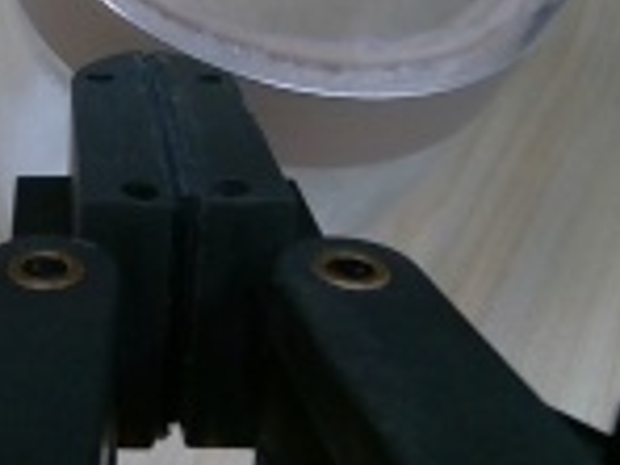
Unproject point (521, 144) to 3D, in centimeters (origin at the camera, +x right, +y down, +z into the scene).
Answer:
(5.0, -2.2, 24.2)

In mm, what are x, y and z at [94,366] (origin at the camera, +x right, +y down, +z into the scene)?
(-15, 10, 64)

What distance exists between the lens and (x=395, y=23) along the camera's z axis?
12.2 centimetres

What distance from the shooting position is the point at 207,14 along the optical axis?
112 mm

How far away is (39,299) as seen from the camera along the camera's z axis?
0.070 m

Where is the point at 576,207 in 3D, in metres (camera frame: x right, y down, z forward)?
(0.061, -0.007, 0.238)

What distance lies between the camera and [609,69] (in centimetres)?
26.5

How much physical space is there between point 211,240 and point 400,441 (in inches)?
1.16

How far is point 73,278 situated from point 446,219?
0.159 metres

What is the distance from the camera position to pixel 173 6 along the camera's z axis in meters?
0.110

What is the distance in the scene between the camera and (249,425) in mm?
89

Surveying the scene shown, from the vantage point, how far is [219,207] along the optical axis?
84 millimetres

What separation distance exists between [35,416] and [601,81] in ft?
0.751

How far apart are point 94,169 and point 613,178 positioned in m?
0.185

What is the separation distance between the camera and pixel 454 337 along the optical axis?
0.073 meters

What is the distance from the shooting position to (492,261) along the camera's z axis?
22.2cm
